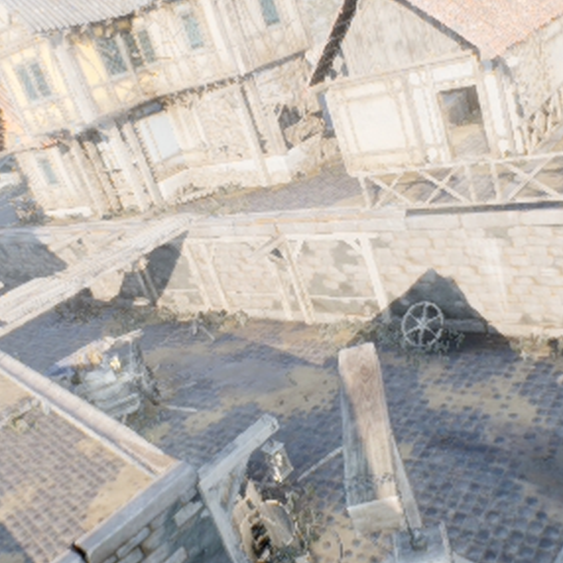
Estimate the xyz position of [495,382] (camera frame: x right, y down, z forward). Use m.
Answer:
(4.72, 2.18, 13.79)

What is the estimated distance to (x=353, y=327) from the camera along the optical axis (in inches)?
711

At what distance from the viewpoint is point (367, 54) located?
689 inches

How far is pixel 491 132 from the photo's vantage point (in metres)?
16.5

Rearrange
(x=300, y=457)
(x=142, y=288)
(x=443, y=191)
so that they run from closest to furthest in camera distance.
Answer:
(x=300, y=457)
(x=443, y=191)
(x=142, y=288)

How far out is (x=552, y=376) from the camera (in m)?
13.3

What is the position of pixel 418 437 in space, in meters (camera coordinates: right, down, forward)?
(2.84, 3.15, 13.08)

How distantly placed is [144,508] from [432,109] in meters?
13.1

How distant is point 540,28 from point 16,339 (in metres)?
22.2

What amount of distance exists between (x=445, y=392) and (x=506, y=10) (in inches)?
420

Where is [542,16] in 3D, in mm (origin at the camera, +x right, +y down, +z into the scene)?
(7681, -7803, 17414)

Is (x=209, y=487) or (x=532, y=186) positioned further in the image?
(x=532, y=186)

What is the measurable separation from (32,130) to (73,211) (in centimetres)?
520

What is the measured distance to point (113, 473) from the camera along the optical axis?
31.8 feet

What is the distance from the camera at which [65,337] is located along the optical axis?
24765 mm

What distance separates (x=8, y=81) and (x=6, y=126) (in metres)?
5.54

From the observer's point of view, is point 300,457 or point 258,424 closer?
point 258,424

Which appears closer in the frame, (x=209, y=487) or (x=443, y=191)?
(x=209, y=487)

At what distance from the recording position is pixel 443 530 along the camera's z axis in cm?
354

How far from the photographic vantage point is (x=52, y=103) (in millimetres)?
21938

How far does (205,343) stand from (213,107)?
8.55m

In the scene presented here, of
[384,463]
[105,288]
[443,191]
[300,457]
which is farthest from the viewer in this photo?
[105,288]

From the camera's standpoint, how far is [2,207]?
37.7 meters
